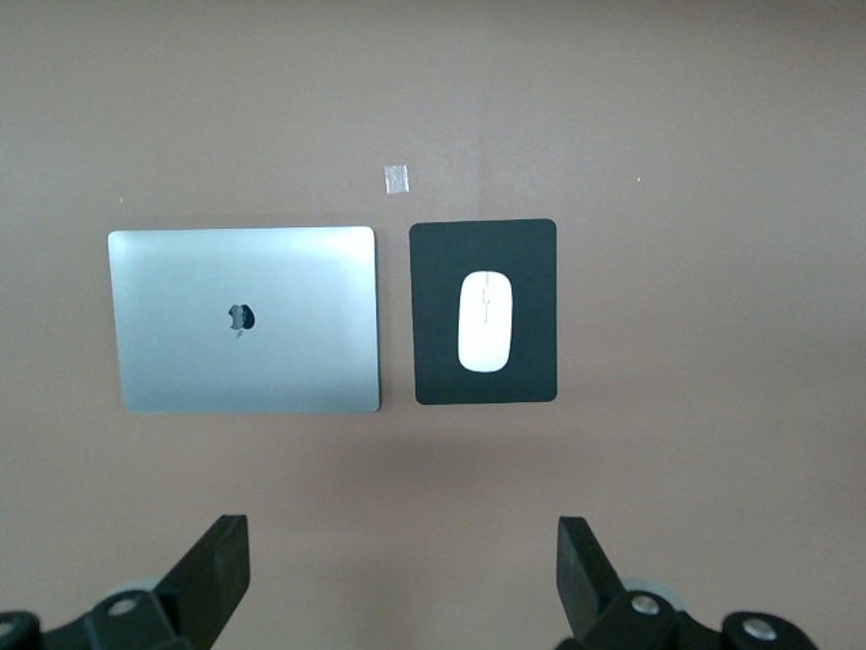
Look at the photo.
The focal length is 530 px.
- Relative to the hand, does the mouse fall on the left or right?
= right
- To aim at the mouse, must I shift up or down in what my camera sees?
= up
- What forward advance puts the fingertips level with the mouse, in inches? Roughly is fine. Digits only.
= 17
